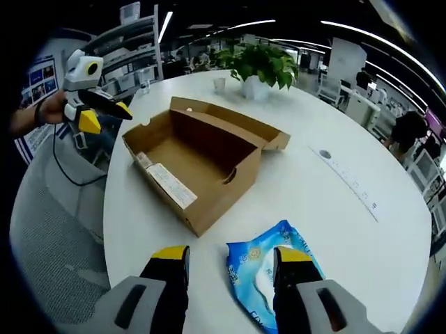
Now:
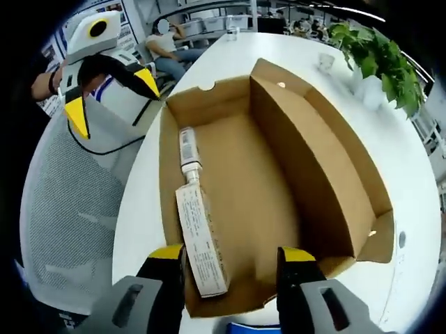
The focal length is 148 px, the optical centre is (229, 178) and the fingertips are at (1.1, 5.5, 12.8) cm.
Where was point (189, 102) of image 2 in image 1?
[137, 135]
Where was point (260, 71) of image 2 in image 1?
[175, 105]
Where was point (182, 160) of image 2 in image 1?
[144, 166]
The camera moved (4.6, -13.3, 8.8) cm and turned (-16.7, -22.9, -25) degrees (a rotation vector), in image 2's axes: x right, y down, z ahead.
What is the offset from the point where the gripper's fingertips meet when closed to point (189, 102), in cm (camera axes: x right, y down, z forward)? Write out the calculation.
Same point in image 1: (137, 135)
Lens distortion: too large to triangulate
Depth ≈ 21.9 cm
Right of the camera ≈ -6.9 cm
Down from the camera ≈ -12.9 cm
From the fingertips = (right, down, depth) - fingertips = (-6.9, -12.9, 21.9) - (1.1, 5.5, 12.8) = (-8.0, -18.4, 9.1) cm
Is that point where the fingertips would close? no
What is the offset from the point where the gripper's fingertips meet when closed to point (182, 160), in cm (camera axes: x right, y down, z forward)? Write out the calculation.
Same point in image 1: (144, 166)
Lens distortion: too large to triangulate
Depth ≈ 21.1 cm
Right of the camera ≈ -7.1 cm
Down from the camera ≈ -2.7 cm
From the fingertips = (right, down, depth) - fingertips = (-7.1, -2.7, 21.1) - (1.1, 5.5, 12.8) = (-8.2, -8.2, 8.3) cm
Is that point where the fingertips would close? no
